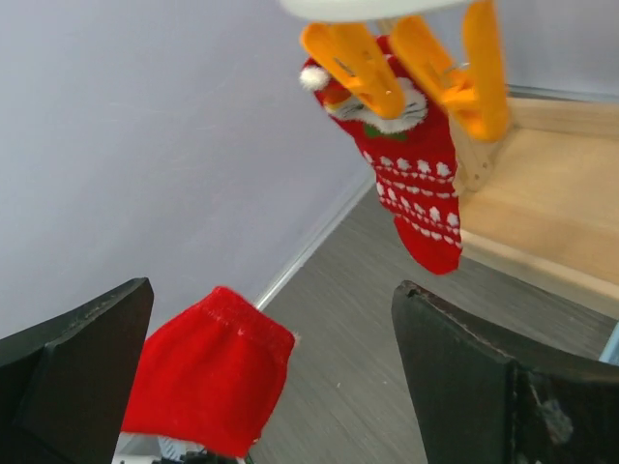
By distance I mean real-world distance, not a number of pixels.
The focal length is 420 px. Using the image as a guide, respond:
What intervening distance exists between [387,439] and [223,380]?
0.388 metres

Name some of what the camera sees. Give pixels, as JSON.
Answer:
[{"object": "orange clip", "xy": [353, 66]}]

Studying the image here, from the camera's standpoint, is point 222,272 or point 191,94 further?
point 222,272

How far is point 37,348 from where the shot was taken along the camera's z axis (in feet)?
0.258

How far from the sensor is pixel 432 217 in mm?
330

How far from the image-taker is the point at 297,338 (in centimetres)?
67.1

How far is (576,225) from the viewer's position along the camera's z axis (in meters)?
0.527

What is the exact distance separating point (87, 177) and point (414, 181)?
0.496 m

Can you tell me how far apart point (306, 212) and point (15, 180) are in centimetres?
49.0

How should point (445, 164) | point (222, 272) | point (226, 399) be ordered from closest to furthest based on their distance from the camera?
point (226, 399) → point (445, 164) → point (222, 272)

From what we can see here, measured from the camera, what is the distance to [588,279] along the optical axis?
43.9 centimetres

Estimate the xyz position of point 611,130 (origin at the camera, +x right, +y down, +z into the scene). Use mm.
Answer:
(379, -127, 554)

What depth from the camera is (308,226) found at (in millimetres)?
845

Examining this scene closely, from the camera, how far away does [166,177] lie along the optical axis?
65.5 centimetres

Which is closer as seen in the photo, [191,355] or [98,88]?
[191,355]

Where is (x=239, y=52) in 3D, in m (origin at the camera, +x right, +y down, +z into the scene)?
(-0.109, -0.277, 0.640)

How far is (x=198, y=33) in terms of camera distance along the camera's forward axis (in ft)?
1.961

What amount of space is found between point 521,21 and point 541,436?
2.306 ft
